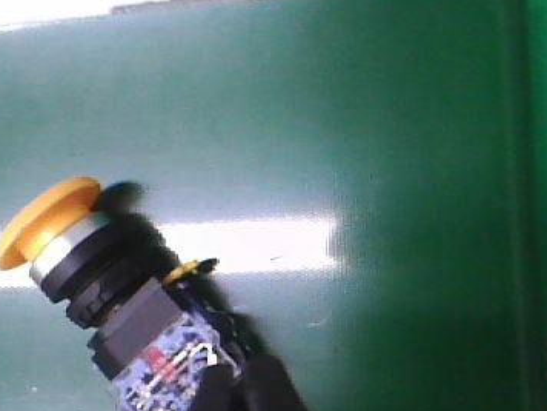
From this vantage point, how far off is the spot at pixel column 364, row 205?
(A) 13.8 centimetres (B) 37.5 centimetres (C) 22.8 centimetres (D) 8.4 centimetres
C
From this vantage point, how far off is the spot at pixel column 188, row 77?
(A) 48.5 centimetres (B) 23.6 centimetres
B
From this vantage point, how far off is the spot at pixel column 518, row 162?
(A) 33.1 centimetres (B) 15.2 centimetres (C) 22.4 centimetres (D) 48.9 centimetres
C
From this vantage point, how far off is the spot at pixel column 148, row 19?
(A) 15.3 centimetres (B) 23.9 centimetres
B
